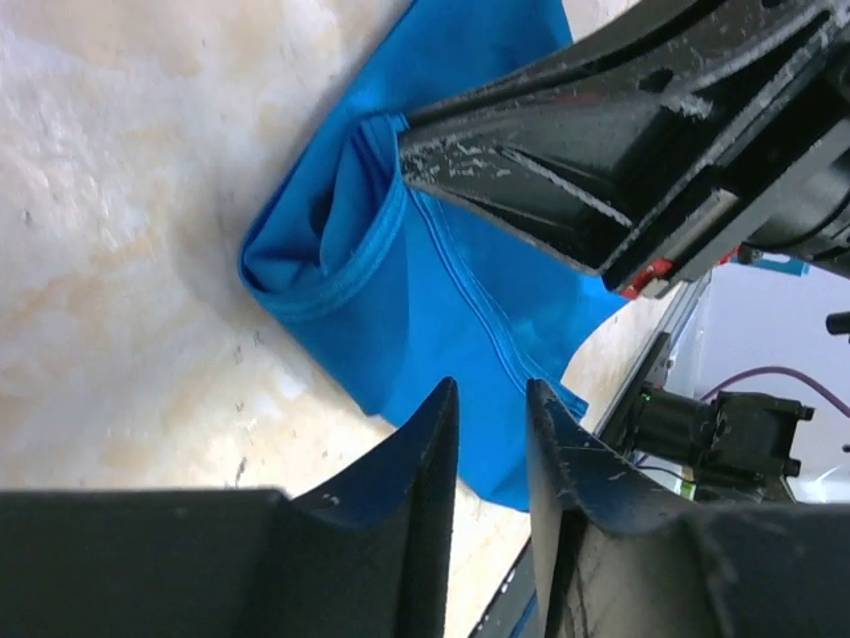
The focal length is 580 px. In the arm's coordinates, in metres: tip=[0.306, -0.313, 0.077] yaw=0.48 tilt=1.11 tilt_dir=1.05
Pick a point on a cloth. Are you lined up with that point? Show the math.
Cloth: pixel (360, 302)
Where the gripper would land if lowered vertically: (345, 351)
Error right in the picture ≈ 0.002 m
Error up in the picture ≈ 0.017 m
Picture right, in the arm's axes = (cos(yaw), sin(yaw)) = (cos(0.48), sin(0.48)) = (0.887, 0.462)
Picture up, in the arm's axes = (-sin(yaw), cos(yaw)) = (-0.462, 0.887)
Move = error right × picture right + error up × picture up = 0.002 × (0.887, 0.462) + 0.017 × (-0.462, 0.887) = (-0.006, 0.016) m
Target = tip + move = (0.306, -0.313) + (-0.006, 0.016) = (0.300, -0.297) m
Distance to move = √((-0.006)² + 0.016²) = 0.017 m
Lined up (within 0.02 m)? 0.017 < 0.02, so yes
